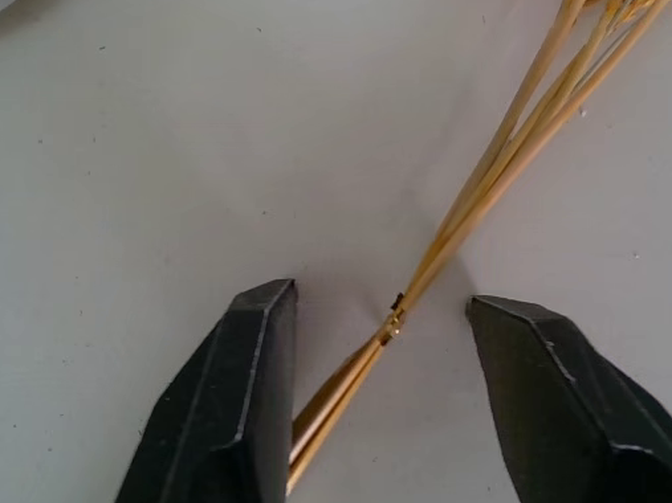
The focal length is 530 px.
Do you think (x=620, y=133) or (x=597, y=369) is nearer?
(x=597, y=369)

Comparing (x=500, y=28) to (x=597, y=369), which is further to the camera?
(x=500, y=28)

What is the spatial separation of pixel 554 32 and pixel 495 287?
0.185ft

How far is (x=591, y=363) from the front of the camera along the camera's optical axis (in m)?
0.070

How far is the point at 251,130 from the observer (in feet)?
0.372

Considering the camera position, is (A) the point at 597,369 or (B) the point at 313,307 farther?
(B) the point at 313,307

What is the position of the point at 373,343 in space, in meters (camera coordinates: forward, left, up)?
(0.106, -0.008, -0.019)

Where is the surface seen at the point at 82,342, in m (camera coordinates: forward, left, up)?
(0.107, 0.052, -0.019)

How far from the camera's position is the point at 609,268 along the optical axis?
0.110 metres

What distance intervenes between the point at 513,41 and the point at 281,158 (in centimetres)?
5.7

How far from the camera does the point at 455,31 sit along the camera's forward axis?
0.116m

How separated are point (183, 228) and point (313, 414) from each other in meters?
0.047

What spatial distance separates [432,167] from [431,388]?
46 mm

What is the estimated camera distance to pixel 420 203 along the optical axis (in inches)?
4.38

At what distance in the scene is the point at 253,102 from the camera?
0.375ft

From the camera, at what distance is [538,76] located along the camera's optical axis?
112 mm

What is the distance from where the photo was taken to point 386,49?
0.116m

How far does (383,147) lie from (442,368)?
0.158 feet

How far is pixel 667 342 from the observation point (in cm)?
10.9

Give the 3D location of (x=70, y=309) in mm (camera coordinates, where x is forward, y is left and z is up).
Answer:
(108, 55, -12)

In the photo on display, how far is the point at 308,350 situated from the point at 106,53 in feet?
0.257
